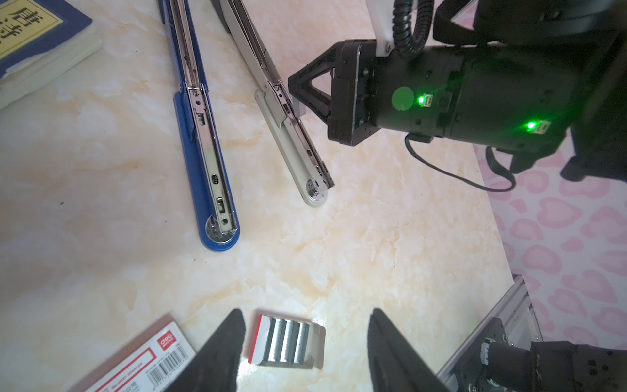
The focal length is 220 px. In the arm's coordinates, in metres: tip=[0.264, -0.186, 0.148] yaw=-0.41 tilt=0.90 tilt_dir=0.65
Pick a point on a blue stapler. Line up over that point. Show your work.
Blue stapler: pixel (218, 225)
Spot straight below the gripper: (224, 292)
Gap right in the image ≈ -0.017 m
Gap up in the image ≈ 0.055 m
Image right, in the arm's axes = (cos(yaw), sin(yaw)) = (cos(-0.41), sin(-0.41)) = (0.917, -0.399)
Image up, in the arm's axes = (-sin(yaw), cos(yaw)) = (0.399, 0.917)
Move = gap right × image right + gap up × image up = -0.017 × (0.917, -0.399) + 0.055 × (0.399, 0.917) = (0.006, 0.057) m
New position = tip + move = (0.264, -0.186) + (0.006, 0.057) = (0.270, -0.129) m
Length of the move = √(0.006² + 0.057²) = 0.057 m
Already lined up (within 0.02 m)? 0.057 ≥ 0.02, so no
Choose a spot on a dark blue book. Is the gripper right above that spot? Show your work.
Dark blue book: pixel (49, 36)
Spot straight below the gripper: (224, 292)
Gap right in the image ≈ -0.150 m
Gap up in the image ≈ 0.179 m
Image right, in the arm's axes = (cos(yaw), sin(yaw)) = (cos(-0.41), sin(-0.41)) = (0.917, -0.399)
Image up, in the arm's axes = (-sin(yaw), cos(yaw)) = (0.399, 0.917)
Move = gap right × image right + gap up × image up = -0.150 × (0.917, -0.399) + 0.179 × (0.399, 0.917) = (-0.066, 0.224) m
New position = tip + move = (0.264, -0.186) + (-0.066, 0.224) = (0.198, 0.038) m
Length of the move = √((-0.066)² + 0.224²) = 0.234 m
Lined up (within 0.02 m)? 0.234 ≥ 0.02, so no
